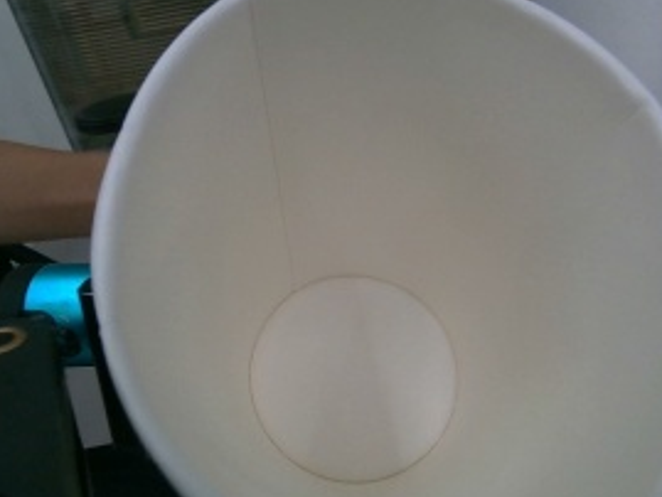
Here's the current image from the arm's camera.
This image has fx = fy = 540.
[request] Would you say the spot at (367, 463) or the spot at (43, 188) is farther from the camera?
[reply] spot at (43, 188)
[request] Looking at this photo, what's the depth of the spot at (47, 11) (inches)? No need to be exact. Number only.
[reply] 93
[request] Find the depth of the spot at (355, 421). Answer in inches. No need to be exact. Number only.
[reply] 5
